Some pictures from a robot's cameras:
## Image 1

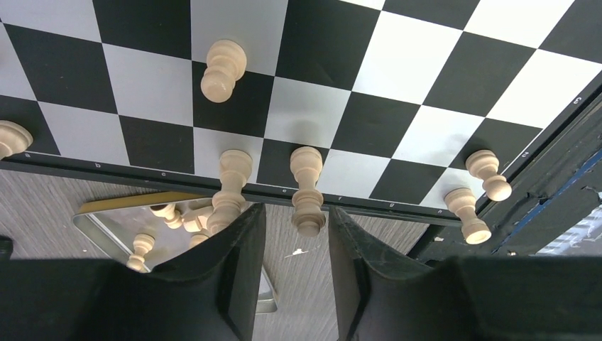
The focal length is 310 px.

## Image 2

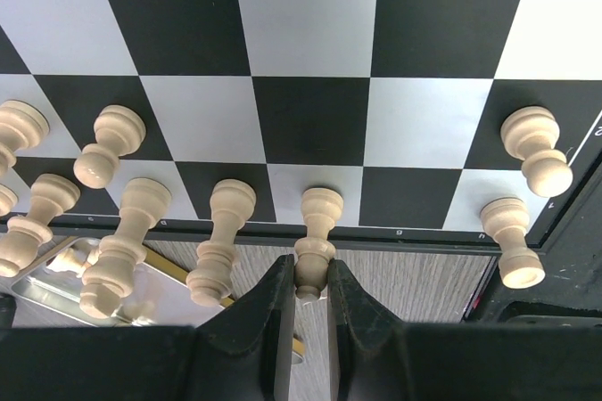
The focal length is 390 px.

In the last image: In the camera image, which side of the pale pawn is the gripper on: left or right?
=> right
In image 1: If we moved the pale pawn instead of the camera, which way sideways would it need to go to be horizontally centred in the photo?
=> left
